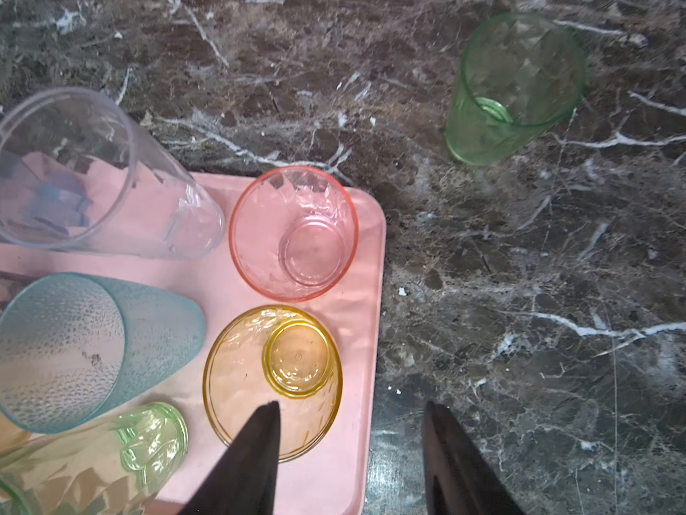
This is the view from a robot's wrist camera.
[request] With pixel x growing to the right, is the tall bluish translucent tumbler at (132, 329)'s x-coordinate smaller or larger than the gripper's in the camera image?
[reply] smaller
[request] To separate the tall bluish translucent tumbler from the gripper, is it good advice to move the tall bluish translucent tumbler toward the camera image's right?
[reply] no
